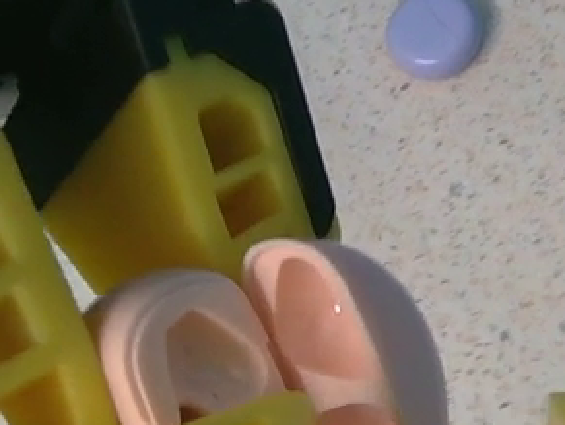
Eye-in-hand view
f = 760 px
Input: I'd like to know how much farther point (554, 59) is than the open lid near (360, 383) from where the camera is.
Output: approximately 9.8in
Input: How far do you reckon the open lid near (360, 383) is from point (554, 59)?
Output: approximately 11.6in
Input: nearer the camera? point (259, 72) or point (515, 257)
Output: point (259, 72)
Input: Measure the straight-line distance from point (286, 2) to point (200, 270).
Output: approximately 14.0in
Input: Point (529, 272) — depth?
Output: approximately 13.1in
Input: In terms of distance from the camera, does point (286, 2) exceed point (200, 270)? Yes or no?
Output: yes
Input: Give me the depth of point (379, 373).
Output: approximately 3.9in
